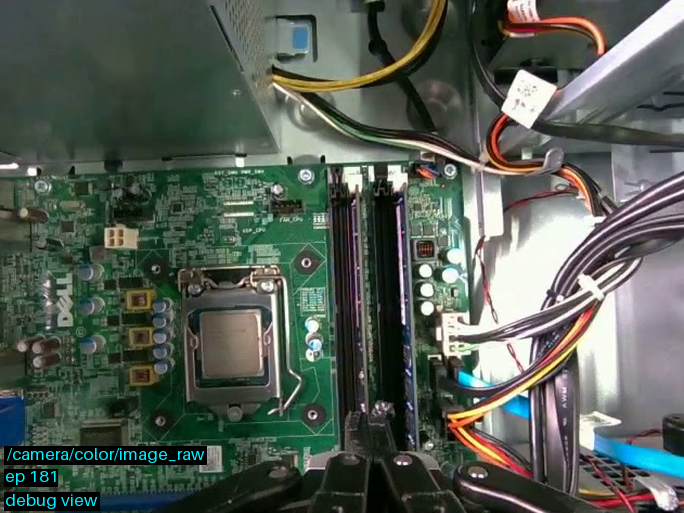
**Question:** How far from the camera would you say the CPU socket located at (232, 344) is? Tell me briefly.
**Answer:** 8.1 in from the camera.

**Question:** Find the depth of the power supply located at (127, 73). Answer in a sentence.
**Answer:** I'd say 5.3 in.

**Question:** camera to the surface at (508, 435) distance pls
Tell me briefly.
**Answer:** About 8.7 in from the camera.

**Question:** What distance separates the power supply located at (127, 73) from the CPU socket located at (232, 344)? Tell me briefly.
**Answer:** approx 4.9 in

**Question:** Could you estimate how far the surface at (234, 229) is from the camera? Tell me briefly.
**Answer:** Depth: 8.5 in.

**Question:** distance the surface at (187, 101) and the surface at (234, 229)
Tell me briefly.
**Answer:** Best guess: 2.9 in.

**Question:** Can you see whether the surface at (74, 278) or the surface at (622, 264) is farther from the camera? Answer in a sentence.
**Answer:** The surface at (74, 278) is deeper.

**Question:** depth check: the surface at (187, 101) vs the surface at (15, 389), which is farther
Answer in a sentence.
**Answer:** It's the surface at (15, 389).

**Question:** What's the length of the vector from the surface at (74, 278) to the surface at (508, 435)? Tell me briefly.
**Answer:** Just about 9.3 in.

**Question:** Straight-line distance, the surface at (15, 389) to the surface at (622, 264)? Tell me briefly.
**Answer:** Looks like 10.9 in.

